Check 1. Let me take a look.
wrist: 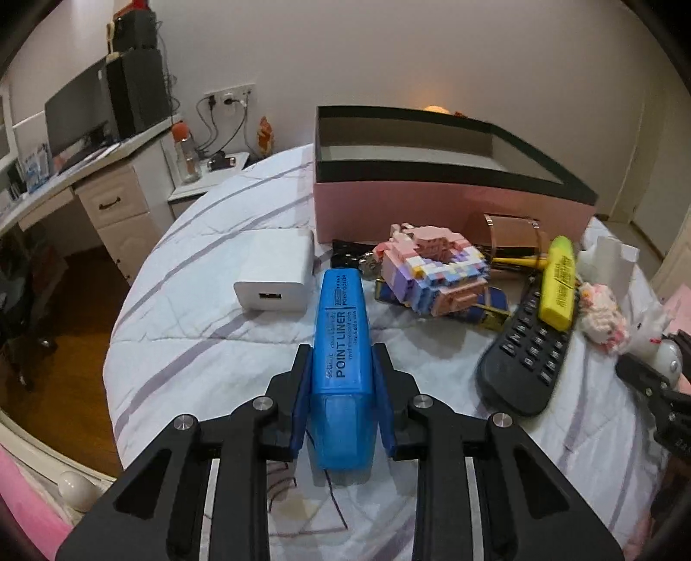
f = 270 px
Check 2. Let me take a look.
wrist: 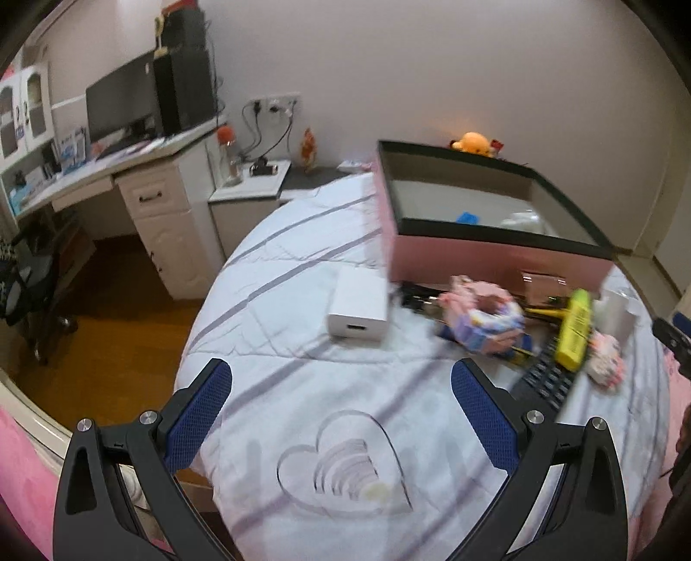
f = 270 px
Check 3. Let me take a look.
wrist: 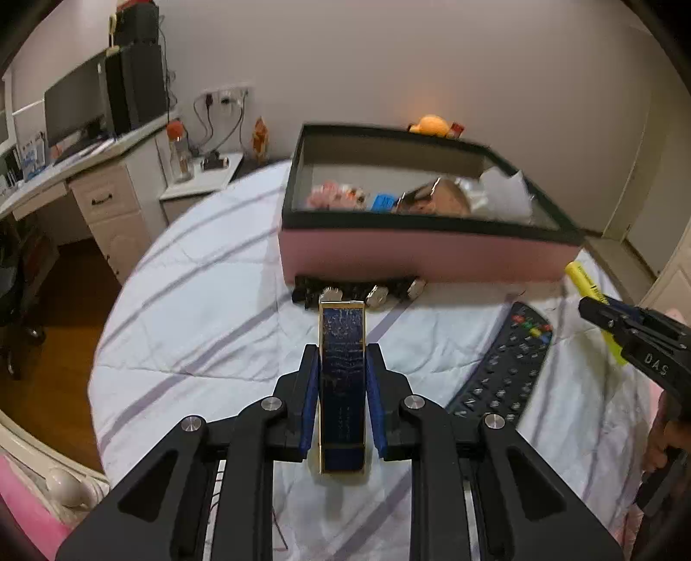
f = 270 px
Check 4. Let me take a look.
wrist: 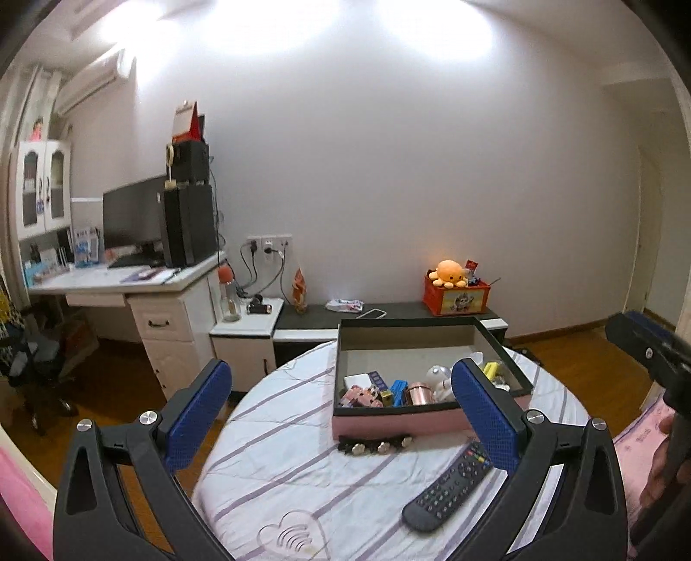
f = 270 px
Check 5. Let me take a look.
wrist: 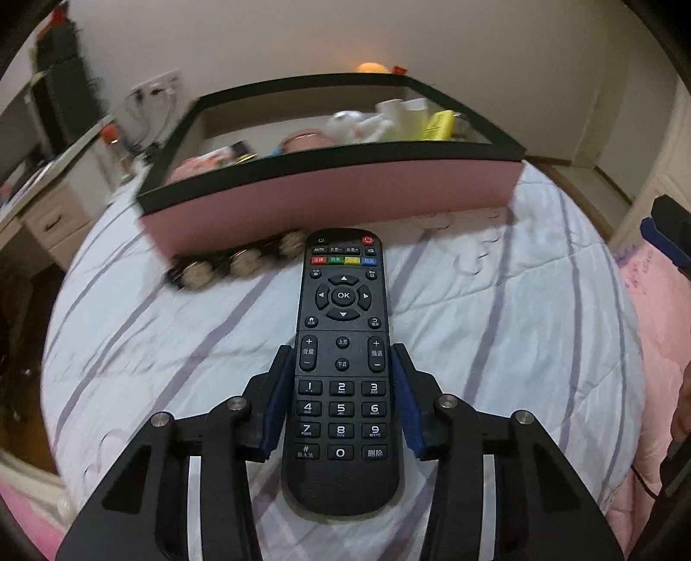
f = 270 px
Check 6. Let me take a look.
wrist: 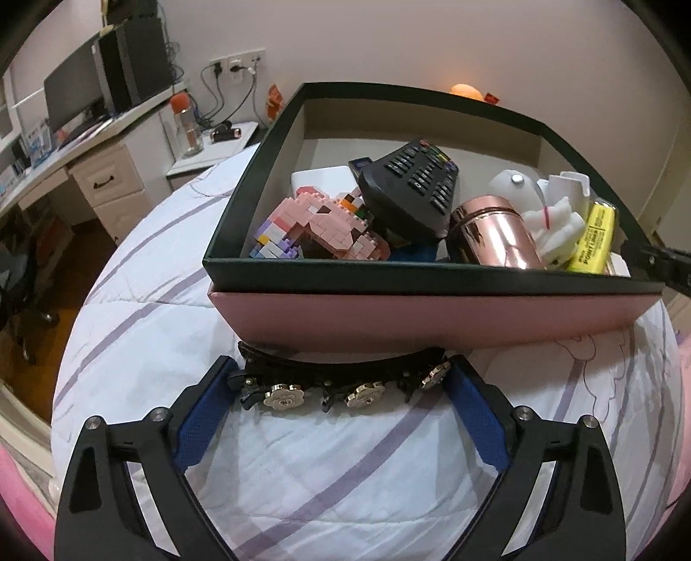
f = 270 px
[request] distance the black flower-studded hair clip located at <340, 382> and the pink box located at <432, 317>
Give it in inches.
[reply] 1.6 in.
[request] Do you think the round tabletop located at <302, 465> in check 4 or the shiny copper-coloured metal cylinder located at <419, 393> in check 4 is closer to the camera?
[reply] The round tabletop.
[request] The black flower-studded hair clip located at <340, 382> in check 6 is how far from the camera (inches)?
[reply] 3.8 in.
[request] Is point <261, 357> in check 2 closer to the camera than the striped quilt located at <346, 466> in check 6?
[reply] No.
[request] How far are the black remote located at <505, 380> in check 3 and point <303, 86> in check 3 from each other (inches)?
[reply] 50.2 in.
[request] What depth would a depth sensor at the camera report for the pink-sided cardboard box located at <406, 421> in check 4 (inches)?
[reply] 11.3 in.
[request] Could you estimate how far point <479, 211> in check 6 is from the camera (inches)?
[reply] 4.2 in.
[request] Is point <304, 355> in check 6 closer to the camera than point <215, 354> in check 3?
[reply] Yes.
